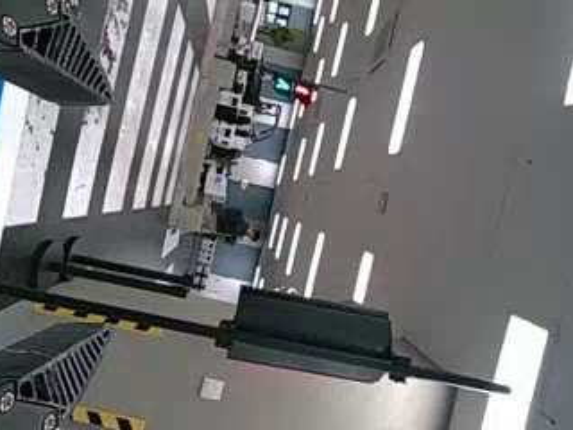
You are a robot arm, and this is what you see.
How far does the camera sit from the surface at (199,47) (feet)?
Answer:
18.6
Depth order question: does the surface at (514,180) come after the surface at (29,232) going away from the camera? (Y/N)
Answer:
Y.
Less than 40 feet between the lens and the surface at (351,31)? (Y/N)
Answer:
Y.
distance from camera to the surface at (319,255) (feet)?
Answer:
21.6
whether the surface at (572,142) is farther from the viewer than the surface at (464,197)
(Y/N)
Answer:
N.
How far is the surface at (319,255) to the surface at (572,142) (feet)?
Answer:
15.4
